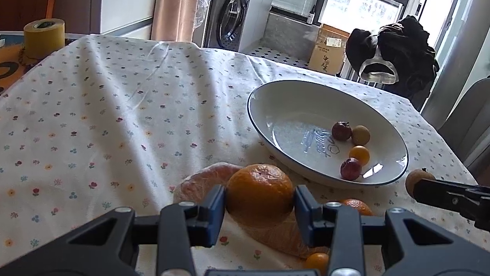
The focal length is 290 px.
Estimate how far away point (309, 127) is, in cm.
37.9
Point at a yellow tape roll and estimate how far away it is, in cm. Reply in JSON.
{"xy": [44, 35], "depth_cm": 36.6}
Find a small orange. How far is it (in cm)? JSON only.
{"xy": [259, 192], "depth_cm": 12.9}
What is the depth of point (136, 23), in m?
1.055
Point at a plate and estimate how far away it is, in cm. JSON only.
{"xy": [293, 114], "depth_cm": 38.7}
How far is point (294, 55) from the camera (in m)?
2.915
